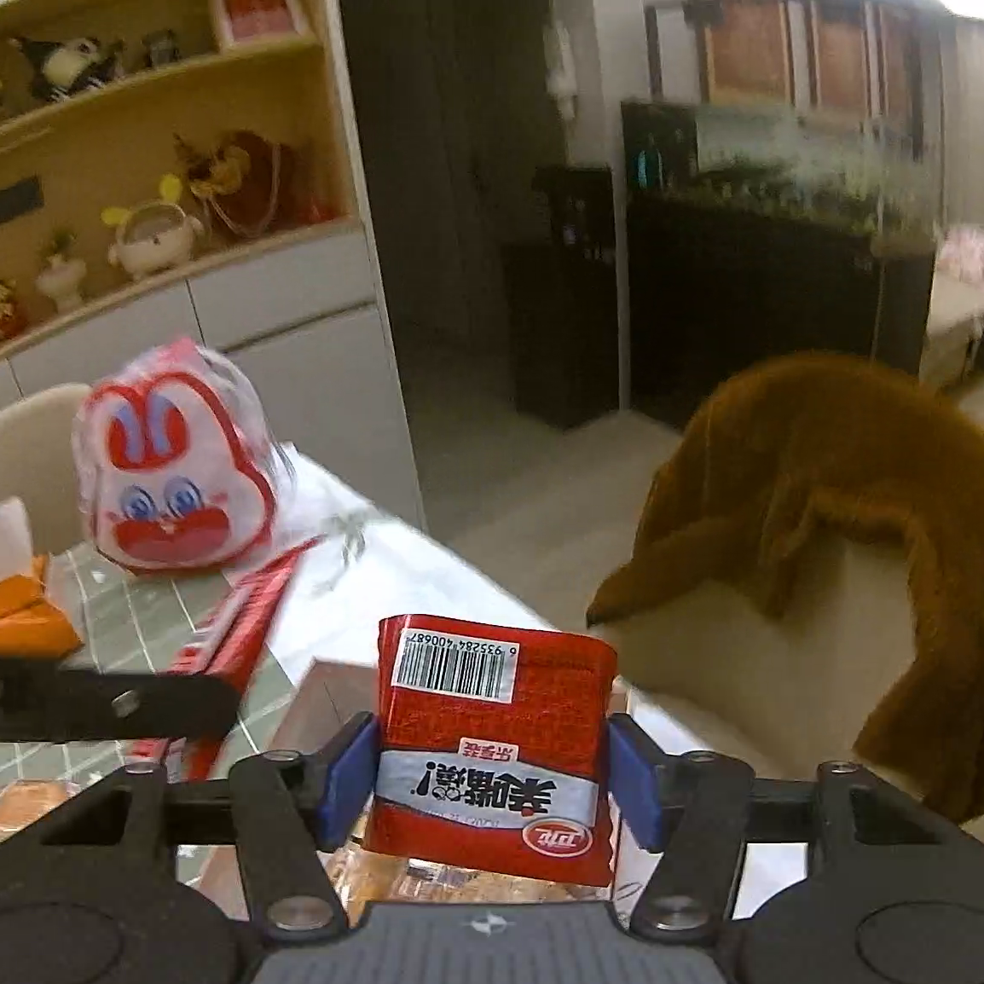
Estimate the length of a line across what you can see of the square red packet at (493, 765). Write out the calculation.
Physical size ~ 5.0 cm
Opposite edges: (487, 870), (503, 628)
Size in pixels = sqrt((503 - 487)**2 + (870 - 628)**2) = 243 px
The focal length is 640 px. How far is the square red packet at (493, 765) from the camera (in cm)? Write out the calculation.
Depth = focal length * physical size / size in pixels = 640 * 5.0 / 243 = 13.2 cm
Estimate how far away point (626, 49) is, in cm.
163.9
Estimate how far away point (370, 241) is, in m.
1.331
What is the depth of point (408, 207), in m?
2.681
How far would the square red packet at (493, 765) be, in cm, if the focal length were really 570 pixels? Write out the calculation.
Depth = focal length * physical size / size in pixels = 570 * 5.0 / 243 = 11.7 cm
